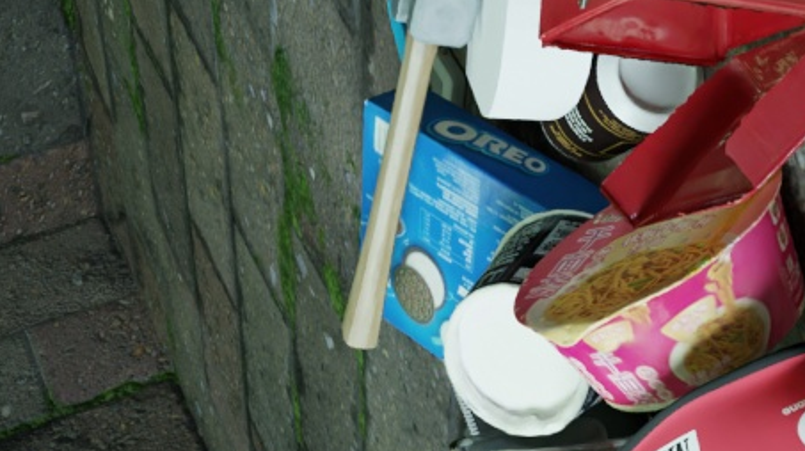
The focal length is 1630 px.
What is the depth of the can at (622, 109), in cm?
104.9
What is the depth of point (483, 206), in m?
1.238
